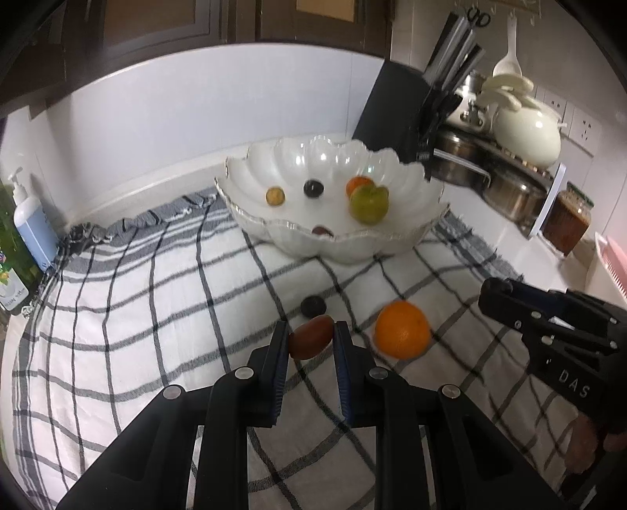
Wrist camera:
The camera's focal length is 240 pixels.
From the matt woven checked cloth seen at (157, 298), how far is the glossy white bowl seen at (337, 239)?
A. 12.1 cm
B. 19.0 cm
-> B
Distance of the matt woven checked cloth seen at (157, 298) from the lens?
A. 34.6 cm
B. 56.4 cm
C. 21.2 cm
D. 13.0 cm
-> C
Estimate how far from the lens the glossy white bowl seen at (337, 239) is.
A. 18.8 cm
B. 38.0 cm
-> A
Please estimate how far the point at (156, 179) lies from the point at (174, 357).
A. 29.5 cm
B. 53.0 cm
-> A
The point at (474, 376) is how far from the point at (330, 86)?
A. 28.7 cm
B. 50.5 cm
-> B
The point at (389, 256) and the point at (260, 410): distance?
A. 16.9 cm
B. 23.7 cm
C. 12.1 cm
D. 33.3 cm
-> B
Give me the depth of the point at (260, 410).
A. 4.0 cm
B. 10.0 cm
C. 6.3 cm
-> C
Camera-to-point at (174, 357) range?
A. 9.3 cm
B. 17.0 cm
C. 5.1 cm
D. 31.1 cm
-> B
